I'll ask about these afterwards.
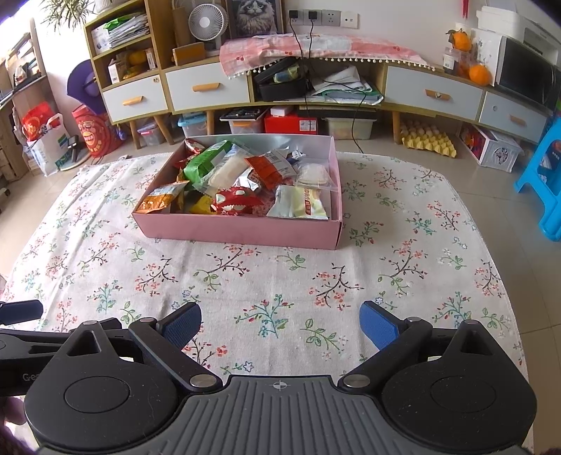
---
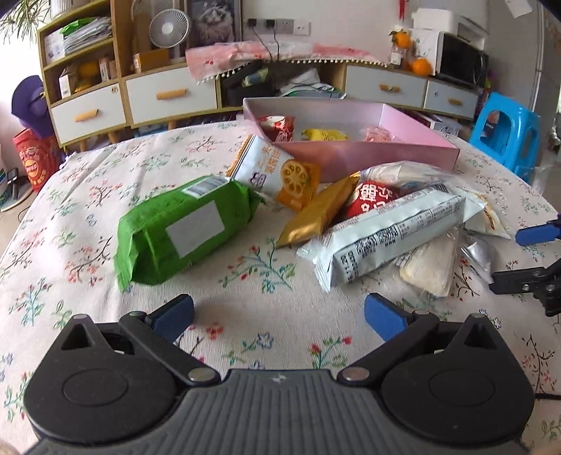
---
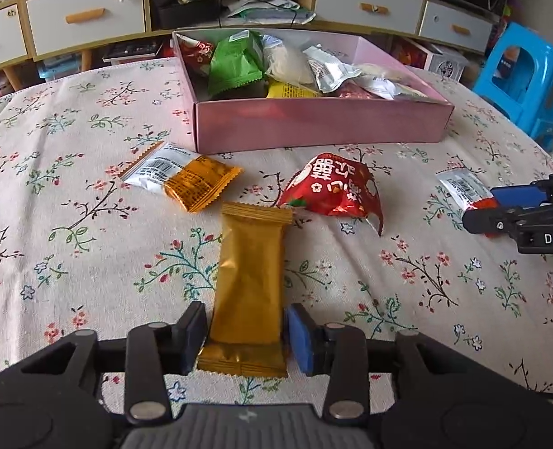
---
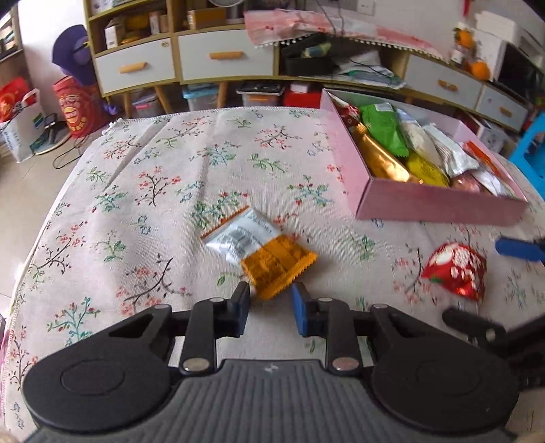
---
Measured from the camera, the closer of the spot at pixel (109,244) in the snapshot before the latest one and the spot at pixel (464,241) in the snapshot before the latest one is the spot at pixel (109,244) in the snapshot before the latest one.
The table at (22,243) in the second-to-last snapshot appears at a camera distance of 17 centimetres.
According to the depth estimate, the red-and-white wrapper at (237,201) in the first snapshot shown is 27 centimetres from the camera.
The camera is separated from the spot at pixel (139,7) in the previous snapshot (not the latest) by 78 centimetres.
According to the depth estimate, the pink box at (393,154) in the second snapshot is 24 centimetres from the camera.
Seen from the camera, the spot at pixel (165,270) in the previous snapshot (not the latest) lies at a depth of 18 centimetres.
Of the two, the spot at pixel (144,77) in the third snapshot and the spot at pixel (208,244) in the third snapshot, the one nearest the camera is the spot at pixel (208,244) in the third snapshot.
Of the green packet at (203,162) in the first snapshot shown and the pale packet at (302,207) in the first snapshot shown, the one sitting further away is the green packet.
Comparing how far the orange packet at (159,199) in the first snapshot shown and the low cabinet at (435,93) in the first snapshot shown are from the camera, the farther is the low cabinet.
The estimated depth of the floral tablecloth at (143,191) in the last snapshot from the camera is 23 centimetres.
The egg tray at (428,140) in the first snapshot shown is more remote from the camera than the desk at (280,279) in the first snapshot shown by 75 centimetres.
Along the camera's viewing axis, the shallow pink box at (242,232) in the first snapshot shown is 29 centimetres out.
